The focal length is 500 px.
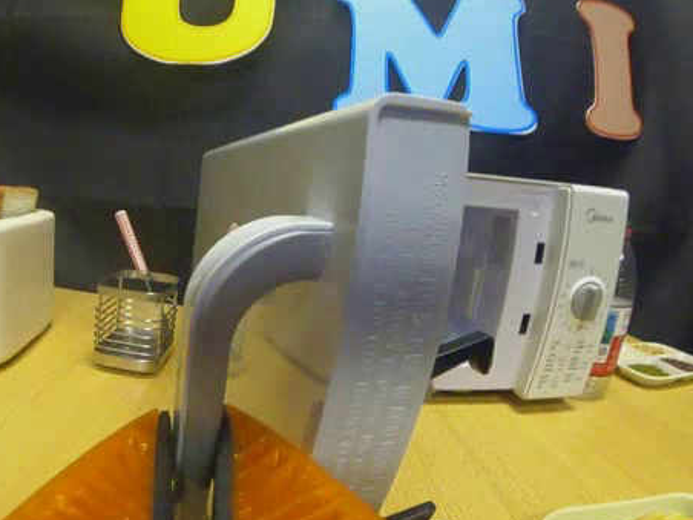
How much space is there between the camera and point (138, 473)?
0.326ft

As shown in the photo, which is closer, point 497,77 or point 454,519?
point 454,519

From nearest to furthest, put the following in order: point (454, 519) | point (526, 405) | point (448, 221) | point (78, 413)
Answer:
point (448, 221) < point (454, 519) < point (78, 413) < point (526, 405)

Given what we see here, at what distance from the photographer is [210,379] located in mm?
116

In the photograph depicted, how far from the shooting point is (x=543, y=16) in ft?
2.45

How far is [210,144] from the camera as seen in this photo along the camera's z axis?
2.437ft

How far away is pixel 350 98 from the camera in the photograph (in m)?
0.75

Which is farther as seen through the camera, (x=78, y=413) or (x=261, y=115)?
(x=261, y=115)

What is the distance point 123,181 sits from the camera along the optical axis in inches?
29.02

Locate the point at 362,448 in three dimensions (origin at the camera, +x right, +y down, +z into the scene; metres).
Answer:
(0.008, 0.059, 0.131)

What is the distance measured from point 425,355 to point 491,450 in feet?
1.04

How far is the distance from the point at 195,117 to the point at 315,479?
0.74 metres

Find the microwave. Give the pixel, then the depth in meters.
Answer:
(546,289), 0.457 meters

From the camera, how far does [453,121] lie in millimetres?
119

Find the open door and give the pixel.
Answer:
(339, 289)

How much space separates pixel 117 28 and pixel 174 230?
16.20 inches

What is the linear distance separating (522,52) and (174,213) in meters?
0.66

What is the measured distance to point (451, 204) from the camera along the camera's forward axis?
122 mm

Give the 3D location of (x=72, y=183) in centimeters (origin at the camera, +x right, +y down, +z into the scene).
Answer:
(-44.2, -14.2, 72.3)
